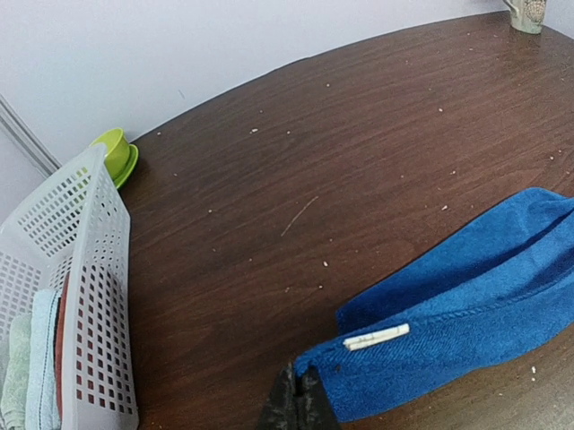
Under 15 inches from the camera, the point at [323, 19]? no
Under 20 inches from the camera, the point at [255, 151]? yes
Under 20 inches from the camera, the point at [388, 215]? yes
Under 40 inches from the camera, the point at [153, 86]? yes
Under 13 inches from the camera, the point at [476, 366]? yes
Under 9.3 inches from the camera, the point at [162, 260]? no
